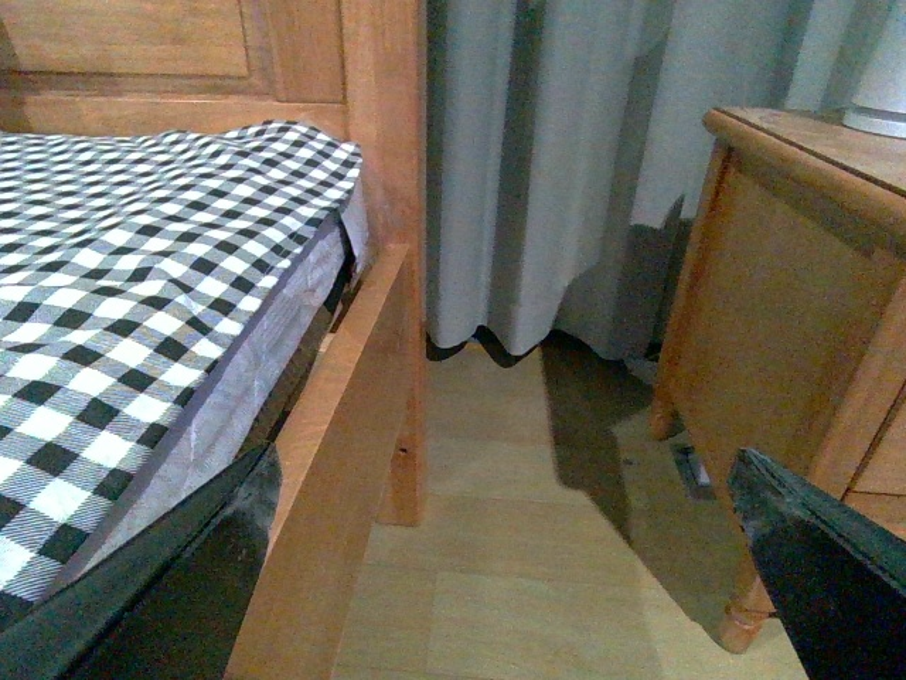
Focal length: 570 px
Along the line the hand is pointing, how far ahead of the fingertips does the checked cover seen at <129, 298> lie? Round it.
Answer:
0.13 meters
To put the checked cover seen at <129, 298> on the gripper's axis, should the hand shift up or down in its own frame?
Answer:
Down
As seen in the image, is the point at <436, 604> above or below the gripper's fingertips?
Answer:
Below
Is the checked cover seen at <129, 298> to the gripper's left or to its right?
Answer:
Left
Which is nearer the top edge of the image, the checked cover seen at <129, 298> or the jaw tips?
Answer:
The checked cover seen at <129, 298>
